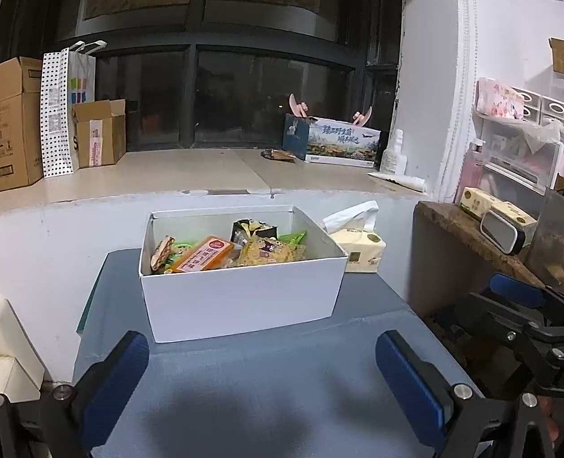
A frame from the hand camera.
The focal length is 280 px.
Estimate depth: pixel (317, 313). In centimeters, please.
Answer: Estimated at 42.4 cm.
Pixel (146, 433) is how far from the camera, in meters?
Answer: 0.215 m, roughly.
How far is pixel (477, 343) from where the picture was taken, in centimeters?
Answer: Maybe 101.9 cm.
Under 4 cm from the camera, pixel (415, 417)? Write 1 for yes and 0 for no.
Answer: 0
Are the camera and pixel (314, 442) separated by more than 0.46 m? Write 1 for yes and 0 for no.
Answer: 0
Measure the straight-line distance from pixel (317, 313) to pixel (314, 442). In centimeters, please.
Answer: Around 21.1 cm.
